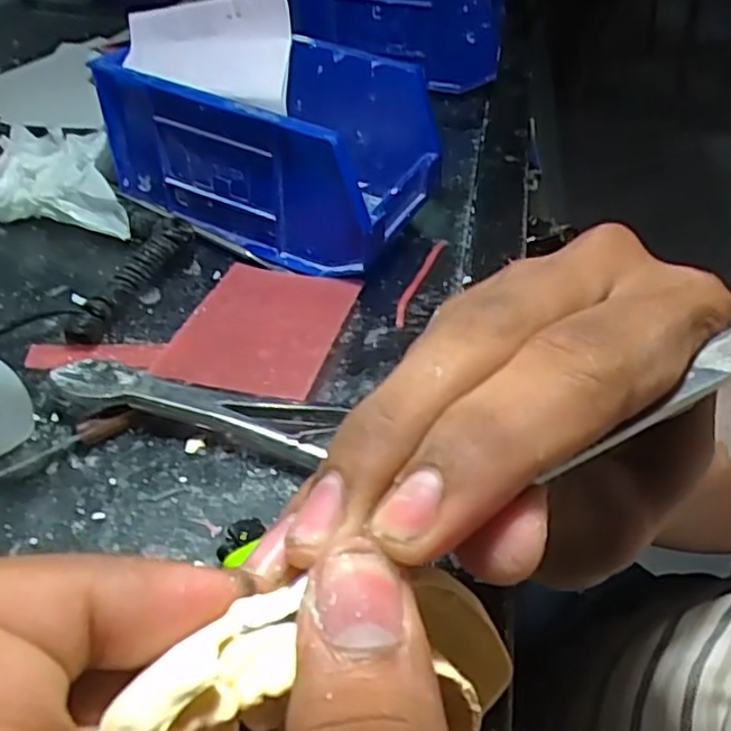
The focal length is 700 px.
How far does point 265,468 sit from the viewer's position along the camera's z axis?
29.5 cm

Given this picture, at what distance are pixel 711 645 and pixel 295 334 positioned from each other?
0.740ft

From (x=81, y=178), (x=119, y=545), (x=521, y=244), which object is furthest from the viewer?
(x=521, y=244)

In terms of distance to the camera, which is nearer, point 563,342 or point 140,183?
point 563,342

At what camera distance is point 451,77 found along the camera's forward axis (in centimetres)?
54.5

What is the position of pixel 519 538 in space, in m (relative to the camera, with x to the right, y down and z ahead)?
(0.026, 0.030, 0.119)

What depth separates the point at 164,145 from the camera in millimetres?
379

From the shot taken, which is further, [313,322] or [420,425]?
[313,322]

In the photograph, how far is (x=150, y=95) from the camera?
1.163 ft

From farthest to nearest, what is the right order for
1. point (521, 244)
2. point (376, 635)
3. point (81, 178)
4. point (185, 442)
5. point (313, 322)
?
point (521, 244) → point (81, 178) → point (313, 322) → point (185, 442) → point (376, 635)

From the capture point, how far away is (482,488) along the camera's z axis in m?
0.11

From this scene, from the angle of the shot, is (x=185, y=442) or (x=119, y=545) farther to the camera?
(x=185, y=442)

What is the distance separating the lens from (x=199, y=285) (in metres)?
0.38

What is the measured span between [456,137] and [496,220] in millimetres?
100

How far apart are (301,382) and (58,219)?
190 mm

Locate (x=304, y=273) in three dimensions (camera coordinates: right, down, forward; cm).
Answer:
(-3.4, -5.1, 38.3)

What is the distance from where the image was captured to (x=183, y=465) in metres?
0.29

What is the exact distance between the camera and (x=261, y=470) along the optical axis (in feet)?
0.96

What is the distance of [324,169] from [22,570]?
0.27 metres

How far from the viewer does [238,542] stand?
257mm

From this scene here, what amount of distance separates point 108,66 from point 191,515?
23.5cm

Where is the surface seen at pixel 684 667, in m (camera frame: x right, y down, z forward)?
(0.129, 0.122, 0.281)

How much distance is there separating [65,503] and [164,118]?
204 mm
